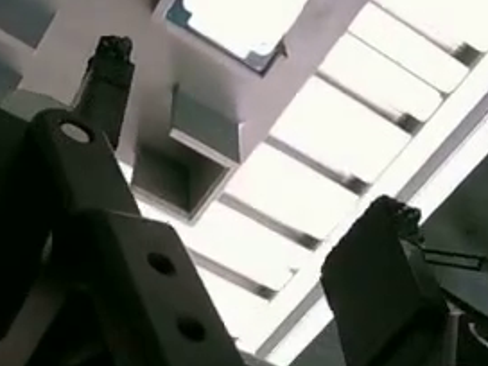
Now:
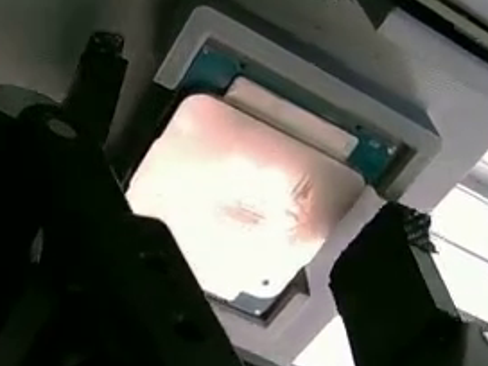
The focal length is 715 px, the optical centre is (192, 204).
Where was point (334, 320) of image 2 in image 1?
[303, 97]
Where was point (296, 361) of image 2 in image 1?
[280, 129]
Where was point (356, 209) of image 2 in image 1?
[314, 7]
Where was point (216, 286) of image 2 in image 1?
[236, 46]
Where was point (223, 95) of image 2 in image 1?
out of view
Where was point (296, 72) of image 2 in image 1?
out of view
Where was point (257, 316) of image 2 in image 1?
[258, 72]
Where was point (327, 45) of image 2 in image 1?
out of view
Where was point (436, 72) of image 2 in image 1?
out of view
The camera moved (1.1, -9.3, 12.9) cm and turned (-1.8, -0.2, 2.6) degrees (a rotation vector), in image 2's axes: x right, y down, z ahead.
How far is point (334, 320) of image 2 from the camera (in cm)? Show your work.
Match in image 1: (303, 97)
Lens distortion: small
Without the rotation = (303, 97) rotated by (1.8, 0.2, -2.6) degrees = (301, 69)
Shift in y = 69 − 320 = -251 px
Pixels from centre = 69 − 204 = -135 px
Depth = (focal length × move down − pixels from centre × move ahead) / shift = (715 × (-9.3) − (-135) × 12.9) / (-251) = (-6649.5 − (-1741.5)) / (-251) = -4908 / (-251) = 19.6 cm
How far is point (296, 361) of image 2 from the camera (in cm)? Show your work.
Match in image 1: (280, 129)
Lens distortion: small
Without the rotation = (280, 129) rotated by (1.8, 0.2, -2.6) degrees = (279, 102)
Shift in y = 102 − 361 = -259 px
Pixels from centre = 102 − 204 = -102 px
Depth = (focal length × move down − pixels from centre × move ahead) / shift = (715 × (-9.3) − (-102) × 12.9) / (-259) = (-6649.5 − (-1315.8)) / (-259) = -5333.7 / (-259) = 20.6 cm
